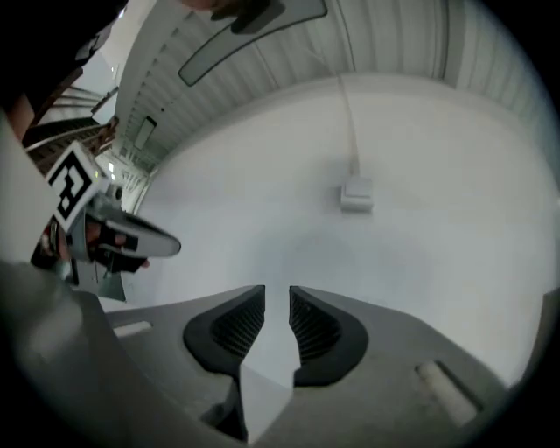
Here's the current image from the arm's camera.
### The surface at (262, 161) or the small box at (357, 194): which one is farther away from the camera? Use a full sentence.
For the surface at (262, 161) versus the small box at (357, 194), the deeper object is the surface at (262, 161).

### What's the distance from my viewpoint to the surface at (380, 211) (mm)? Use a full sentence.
From the lens, the surface at (380, 211) is about 302 millimetres away.

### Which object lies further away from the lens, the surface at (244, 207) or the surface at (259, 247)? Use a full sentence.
Seen from the camera, of the surface at (244, 207) and the surface at (259, 247) the further one is the surface at (244, 207).

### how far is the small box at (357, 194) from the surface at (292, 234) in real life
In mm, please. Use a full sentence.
A string stretched from the surface at (292, 234) to the small box at (357, 194) would measure 209 millimetres.

